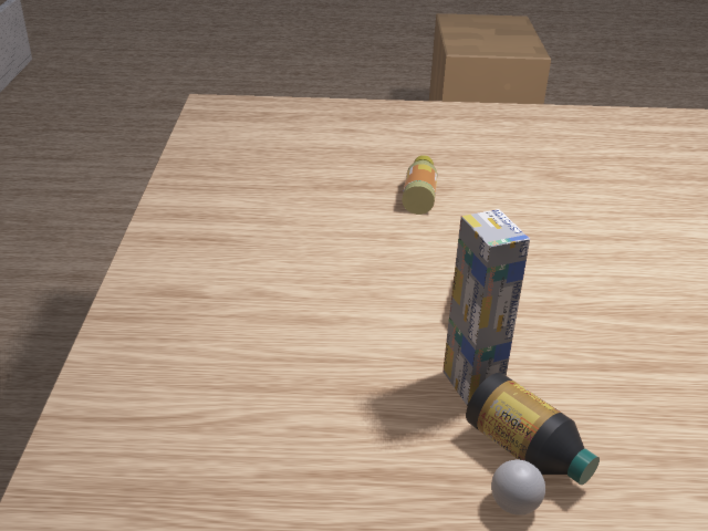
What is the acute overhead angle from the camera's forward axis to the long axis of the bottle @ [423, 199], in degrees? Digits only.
7
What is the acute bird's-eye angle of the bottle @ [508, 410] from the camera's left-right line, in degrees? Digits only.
48
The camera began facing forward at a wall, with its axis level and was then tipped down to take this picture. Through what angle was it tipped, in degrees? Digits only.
34
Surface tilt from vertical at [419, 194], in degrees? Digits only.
0
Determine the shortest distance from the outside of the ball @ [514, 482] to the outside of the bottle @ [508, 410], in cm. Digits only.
0.6
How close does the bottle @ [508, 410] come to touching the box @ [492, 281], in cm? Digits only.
1.2
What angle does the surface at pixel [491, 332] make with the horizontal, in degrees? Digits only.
90
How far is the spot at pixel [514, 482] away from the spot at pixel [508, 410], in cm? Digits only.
7.7
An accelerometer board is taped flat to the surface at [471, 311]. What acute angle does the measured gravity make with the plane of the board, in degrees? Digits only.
0
